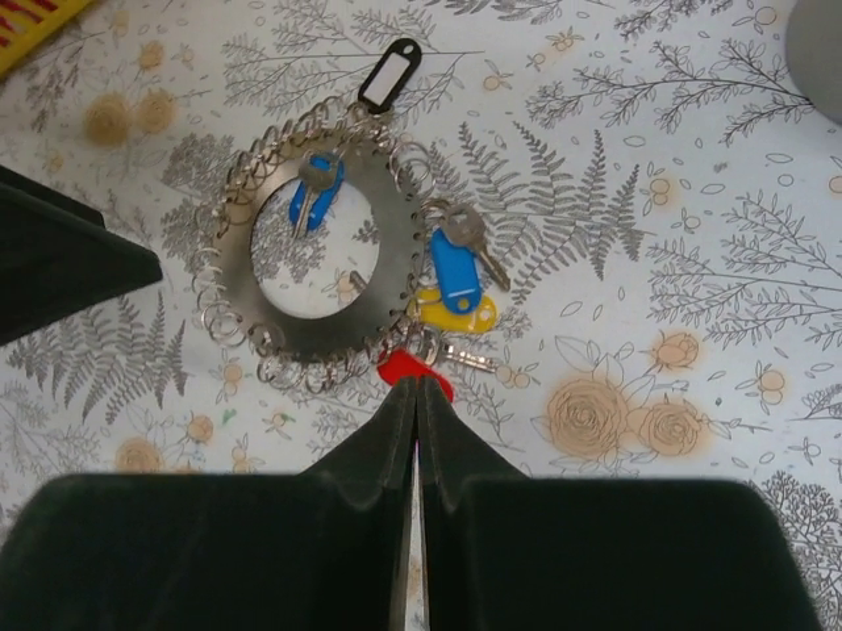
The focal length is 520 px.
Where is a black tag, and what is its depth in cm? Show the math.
Position in the image: (378, 92)
Endpoints: (368, 108), (412, 41)
Size in the image = sqrt((412 - 368)^2 + (108 - 41)^2) = 80 px
Actual size: about 4.6 cm
Depth = focal length * actual size / size in the image = 520 * 4.6 / 80 = 29.9 cm
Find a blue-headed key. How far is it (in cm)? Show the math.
Position in the image: (454, 262)
Endpoints: (449, 241), (466, 313)
Size in the image = sqrt((466 - 449)^2 + (313 - 241)^2) = 74 px
Actual size: about 4.0 cm
Depth = focal length * actual size / size in the image = 520 * 4.0 / 74 = 28.1 cm
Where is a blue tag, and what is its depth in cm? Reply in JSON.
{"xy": [325, 197], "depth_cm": 30.5}
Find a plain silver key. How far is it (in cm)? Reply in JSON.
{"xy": [463, 224], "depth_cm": 27.8}
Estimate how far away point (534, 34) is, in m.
0.278
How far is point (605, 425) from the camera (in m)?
0.268
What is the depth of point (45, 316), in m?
0.180
